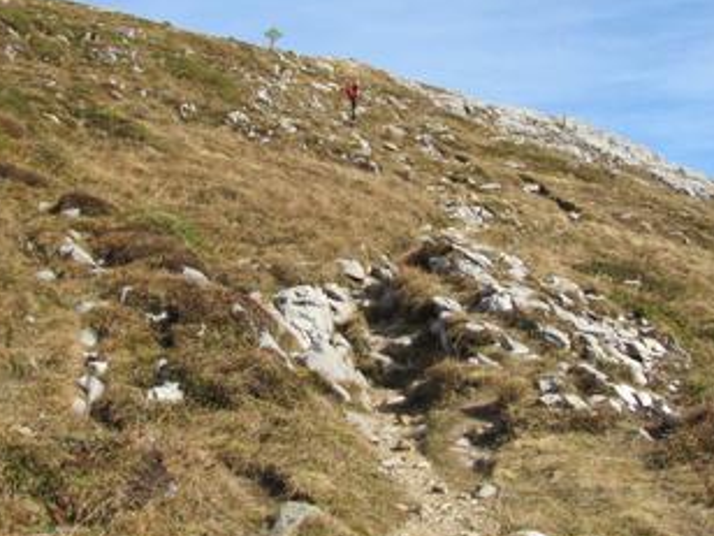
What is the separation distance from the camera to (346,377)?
57.3 feet

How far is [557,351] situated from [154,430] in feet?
30.4

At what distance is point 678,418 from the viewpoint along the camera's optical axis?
660 inches

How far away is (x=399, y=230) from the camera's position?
86.2ft

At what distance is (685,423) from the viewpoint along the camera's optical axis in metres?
16.3

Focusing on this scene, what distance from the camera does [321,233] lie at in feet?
76.2

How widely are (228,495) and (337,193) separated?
56.2 ft

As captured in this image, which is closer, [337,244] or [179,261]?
[179,261]

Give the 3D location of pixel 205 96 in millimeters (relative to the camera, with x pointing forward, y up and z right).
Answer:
(38057, 7104, -6290)

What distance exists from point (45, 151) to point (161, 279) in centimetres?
848

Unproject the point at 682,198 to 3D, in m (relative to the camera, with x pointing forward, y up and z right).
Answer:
(53.02, 3.98, 18.35)

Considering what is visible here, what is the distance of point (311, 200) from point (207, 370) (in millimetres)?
11974

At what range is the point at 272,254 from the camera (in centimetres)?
2091

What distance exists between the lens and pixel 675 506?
532 inches

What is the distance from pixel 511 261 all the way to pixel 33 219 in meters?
12.0

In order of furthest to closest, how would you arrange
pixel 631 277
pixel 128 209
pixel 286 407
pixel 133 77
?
pixel 133 77
pixel 631 277
pixel 128 209
pixel 286 407

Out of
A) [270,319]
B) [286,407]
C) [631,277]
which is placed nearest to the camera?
[286,407]

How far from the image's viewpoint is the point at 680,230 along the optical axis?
4145 centimetres

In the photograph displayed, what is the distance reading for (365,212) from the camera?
26.6 metres

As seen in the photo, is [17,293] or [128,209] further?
[128,209]

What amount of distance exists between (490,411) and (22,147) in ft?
45.3

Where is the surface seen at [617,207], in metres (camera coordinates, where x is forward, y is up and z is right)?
(42.10, 2.74, 11.67)
